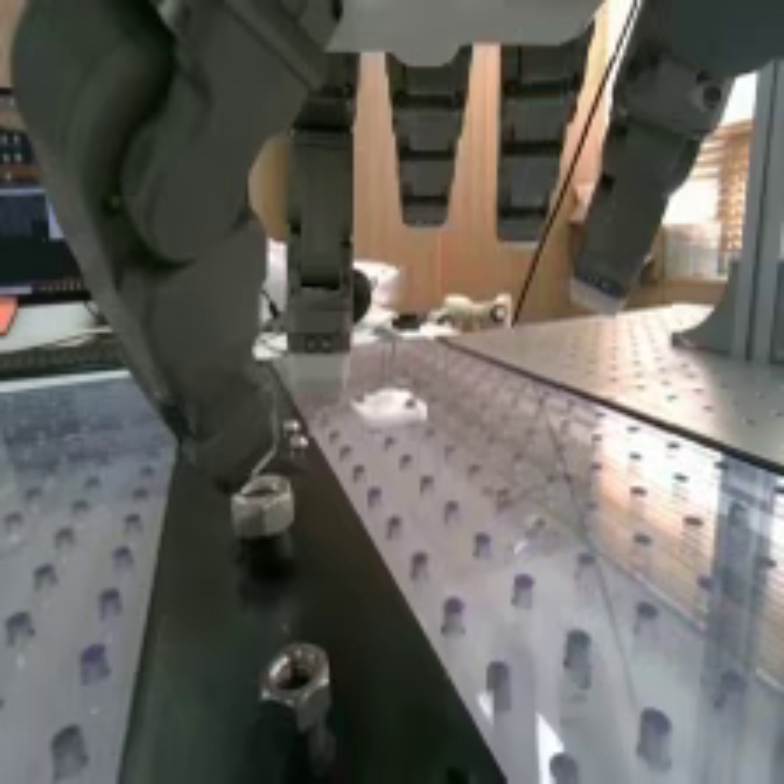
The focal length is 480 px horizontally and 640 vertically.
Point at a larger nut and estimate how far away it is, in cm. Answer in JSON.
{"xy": [295, 680], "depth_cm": 9.5}
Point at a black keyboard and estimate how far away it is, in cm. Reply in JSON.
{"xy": [106, 351], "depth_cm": 87.7}
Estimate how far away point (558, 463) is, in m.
0.226
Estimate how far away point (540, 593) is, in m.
0.146
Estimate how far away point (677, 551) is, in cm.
16.0
